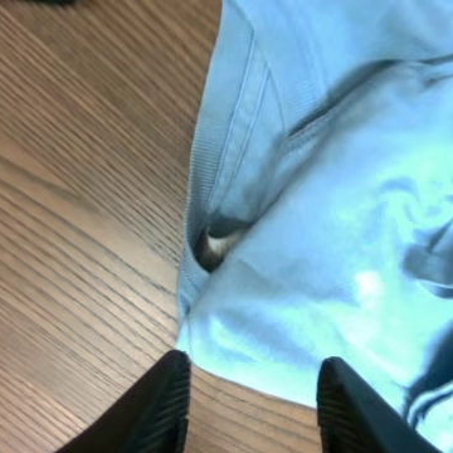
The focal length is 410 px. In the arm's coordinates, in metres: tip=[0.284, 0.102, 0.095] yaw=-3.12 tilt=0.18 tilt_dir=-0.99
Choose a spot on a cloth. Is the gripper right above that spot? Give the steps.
Cloth: pixel (415, 125)
Going straight down, the gripper lands at: (275, 234)
Error right in the image ≈ 0.058 m
Error up in the image ≈ 0.052 m
Image right, in the arm's axes = (cos(yaw), sin(yaw)) = (cos(-3.12), sin(-3.12)) = (-1.000, -0.022)
Image up, in the arm's axes = (-sin(yaw), cos(yaw)) = (0.022, -1.000)
Move = error right × image right + error up × image up = 0.058 × (-1.000, -0.022) + 0.052 × (0.022, -1.000) = (-0.057, -0.053) m
Target = tip + move = (0.284, 0.102) + (-0.057, -0.053) = (0.227, 0.049) m
Length of the move = √((-0.057)² + (-0.053)²) = 0.078 m
Lined up (within 0.02 m)? 0.078 ≥ 0.02, so no
